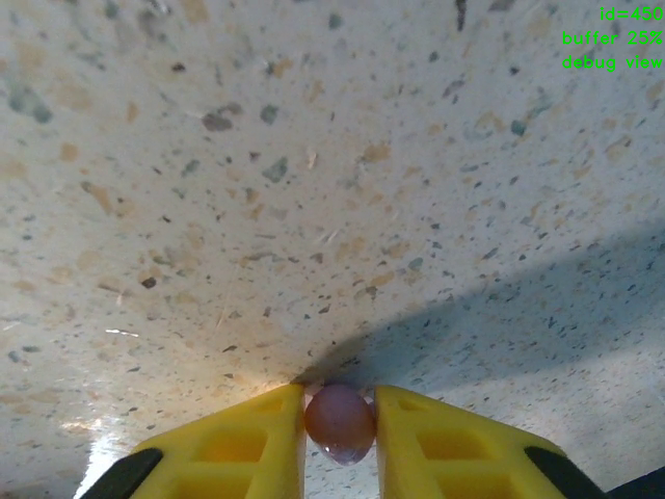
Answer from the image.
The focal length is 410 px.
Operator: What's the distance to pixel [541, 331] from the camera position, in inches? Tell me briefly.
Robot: Somewhere near 4.2 inches.
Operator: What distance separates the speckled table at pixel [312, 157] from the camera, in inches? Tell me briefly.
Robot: I'd say 2.1 inches.
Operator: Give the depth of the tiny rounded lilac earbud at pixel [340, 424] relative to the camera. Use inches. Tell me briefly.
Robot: Roughly 3.3 inches.
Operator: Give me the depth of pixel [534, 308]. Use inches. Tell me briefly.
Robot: Roughly 3.8 inches.
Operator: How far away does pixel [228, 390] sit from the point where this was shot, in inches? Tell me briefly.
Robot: Pixel [228, 390] sits about 3.3 inches away.
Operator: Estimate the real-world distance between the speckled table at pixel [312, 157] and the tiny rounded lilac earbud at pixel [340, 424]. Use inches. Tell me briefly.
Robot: It comes to 2.2 inches.
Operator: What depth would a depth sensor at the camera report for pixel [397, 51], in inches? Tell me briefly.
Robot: I'd estimate 1.9 inches.
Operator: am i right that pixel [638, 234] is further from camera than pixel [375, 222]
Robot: yep
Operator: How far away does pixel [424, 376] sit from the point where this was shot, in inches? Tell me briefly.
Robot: Depth: 4.2 inches.
